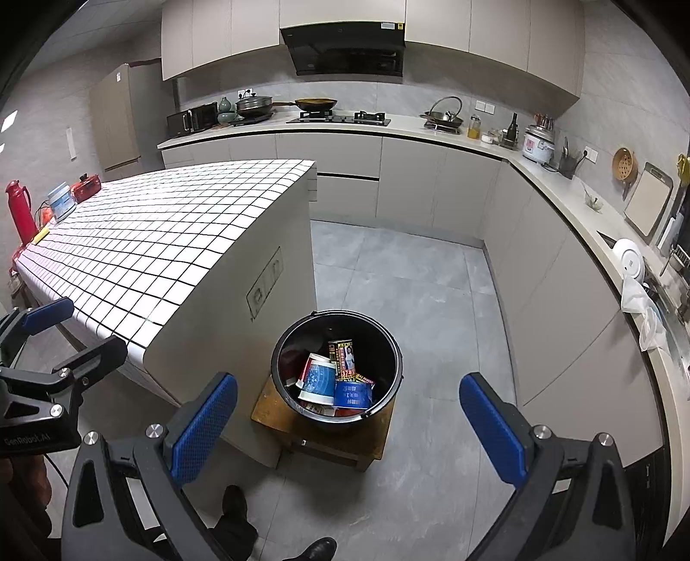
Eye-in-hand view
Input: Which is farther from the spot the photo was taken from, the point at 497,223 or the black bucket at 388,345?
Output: point at 497,223
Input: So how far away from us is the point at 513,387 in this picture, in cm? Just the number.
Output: 110.1
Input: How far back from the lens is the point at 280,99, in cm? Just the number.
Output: 185.9
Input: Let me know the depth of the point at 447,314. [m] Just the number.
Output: 1.442
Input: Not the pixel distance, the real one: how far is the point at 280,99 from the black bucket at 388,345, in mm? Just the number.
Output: 2425
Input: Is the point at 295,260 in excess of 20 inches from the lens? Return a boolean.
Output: true
